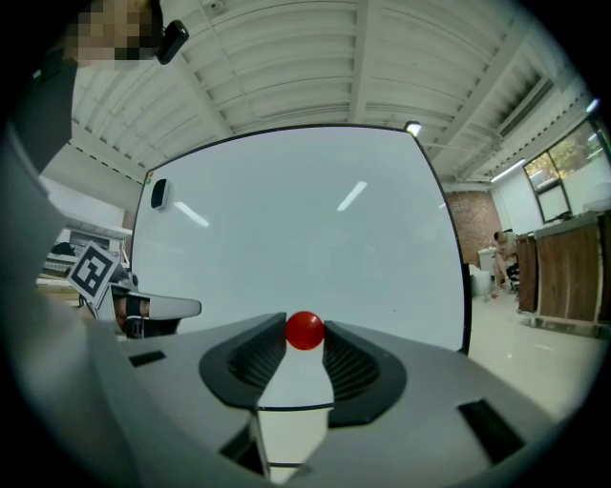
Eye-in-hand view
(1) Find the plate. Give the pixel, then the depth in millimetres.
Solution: No plate in this image
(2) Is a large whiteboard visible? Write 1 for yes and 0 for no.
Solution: 1
